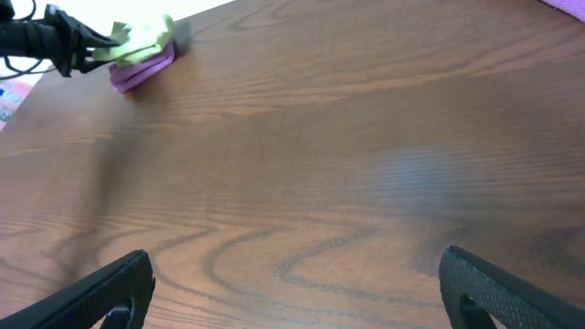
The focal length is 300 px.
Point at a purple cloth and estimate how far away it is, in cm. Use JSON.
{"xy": [129, 76], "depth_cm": 61.6}
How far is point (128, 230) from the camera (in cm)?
42.4
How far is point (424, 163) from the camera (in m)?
0.31
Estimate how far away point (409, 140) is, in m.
0.33
